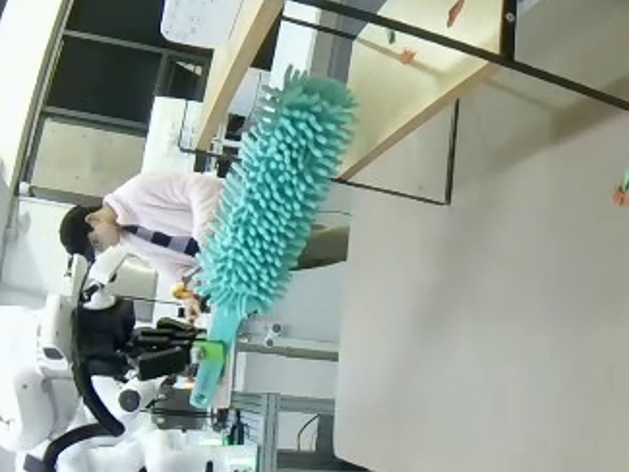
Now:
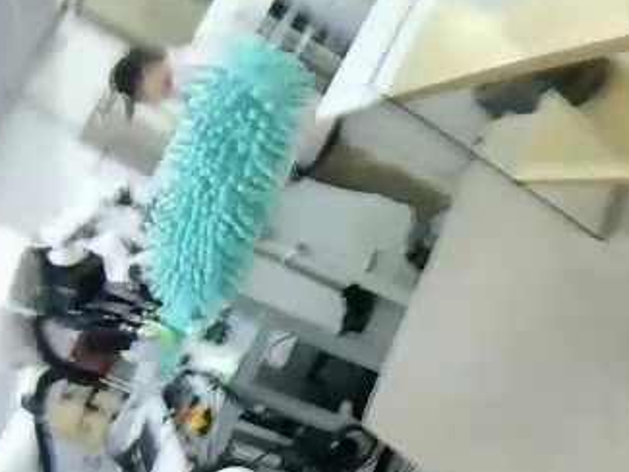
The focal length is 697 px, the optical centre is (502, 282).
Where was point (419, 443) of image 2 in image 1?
[372, 448]
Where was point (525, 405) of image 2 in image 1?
[431, 374]
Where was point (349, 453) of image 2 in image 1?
out of view
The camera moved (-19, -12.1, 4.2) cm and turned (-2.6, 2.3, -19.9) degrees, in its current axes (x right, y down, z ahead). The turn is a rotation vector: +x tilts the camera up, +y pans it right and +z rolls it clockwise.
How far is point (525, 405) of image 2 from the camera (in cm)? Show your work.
In image 1: (431, 374)
Lens distortion: small
Corrected for the turn = (431, 374) rotated by (2.6, -2.3, 19.9) degrees = (382, 309)
Disparity in x = 382 - 525 = -143 px
Pixels from centre = 382 - 502 = -120 px
Depth = (focal length * move right - pixels from centre * move ahead) / disparity = (697 * (-19) - (-120) * 4.2) / (-143) = (-13243 - (-504)) / (-143) = -12739 / (-143) = 89.1 cm
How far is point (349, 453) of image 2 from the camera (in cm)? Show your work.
In image 1: out of view, so can't triangulate
Estimated depth ~ 250.4 cm
